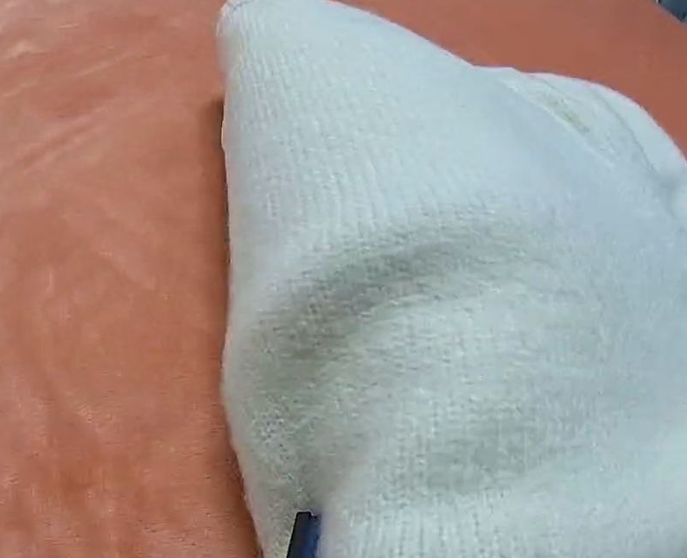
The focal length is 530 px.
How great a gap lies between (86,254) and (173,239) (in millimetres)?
36

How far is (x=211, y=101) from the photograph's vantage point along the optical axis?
0.932 feet

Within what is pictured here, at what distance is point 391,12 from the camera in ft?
1.49

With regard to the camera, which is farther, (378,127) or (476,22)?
(476,22)

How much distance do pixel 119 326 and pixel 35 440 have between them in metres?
0.05

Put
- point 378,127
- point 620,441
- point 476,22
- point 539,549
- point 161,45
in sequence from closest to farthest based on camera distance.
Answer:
point 539,549 → point 620,441 → point 378,127 → point 161,45 → point 476,22

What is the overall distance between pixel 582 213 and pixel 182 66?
260 millimetres

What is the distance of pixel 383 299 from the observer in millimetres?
125

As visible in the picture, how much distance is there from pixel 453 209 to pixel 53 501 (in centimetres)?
13.6

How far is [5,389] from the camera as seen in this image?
0.487ft

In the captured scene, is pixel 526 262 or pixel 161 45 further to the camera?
pixel 161 45

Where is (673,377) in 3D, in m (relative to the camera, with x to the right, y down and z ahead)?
(0.101, 0.025, 0.139)

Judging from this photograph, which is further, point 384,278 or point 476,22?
point 476,22

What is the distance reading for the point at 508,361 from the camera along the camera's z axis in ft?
0.38

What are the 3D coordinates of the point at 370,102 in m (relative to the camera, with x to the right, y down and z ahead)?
(0.008, -0.058, 0.166)

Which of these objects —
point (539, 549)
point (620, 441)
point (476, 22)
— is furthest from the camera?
point (476, 22)

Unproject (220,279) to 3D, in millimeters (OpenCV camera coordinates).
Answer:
(-46, -1, 198)

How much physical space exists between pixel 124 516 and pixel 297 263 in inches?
3.34

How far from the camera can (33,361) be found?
16.3cm

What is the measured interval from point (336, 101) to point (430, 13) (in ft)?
1.26

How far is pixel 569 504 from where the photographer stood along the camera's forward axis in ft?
0.34

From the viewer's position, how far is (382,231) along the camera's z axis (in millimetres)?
127

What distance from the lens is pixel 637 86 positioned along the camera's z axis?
0.51 meters
